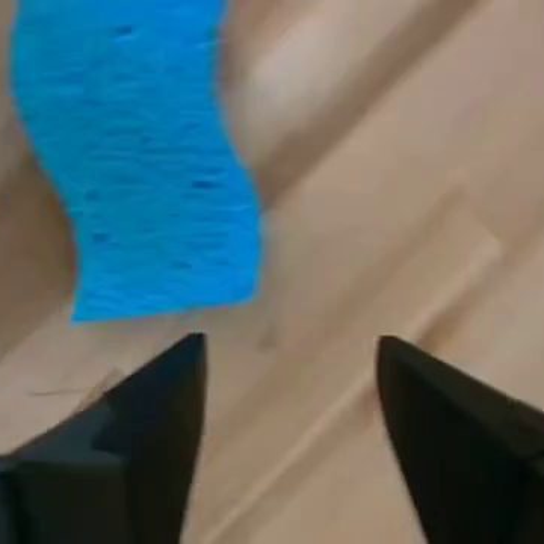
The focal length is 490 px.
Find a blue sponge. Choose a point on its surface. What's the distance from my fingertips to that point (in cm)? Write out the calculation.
Where the fingertips would meet: pixel (301, 360), depth ≈ 11.0 cm
Blue sponge: pixel (112, 58), depth ≈ 15.4 cm
Ahead = object depth - fingertip depth = 15.4 - 11.0 = 4.4 cm
Right of the fingertips ≈ -5.5 cm
Down from the fingertips ≈ -8.8 cm
Total distance = √(ahead² + right² + down²) = √(4.4² + (-5.5)² + (-8.8)²) = 11.3 cm
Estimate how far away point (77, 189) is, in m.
0.158
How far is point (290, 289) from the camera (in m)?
0.202
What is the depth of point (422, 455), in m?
0.084
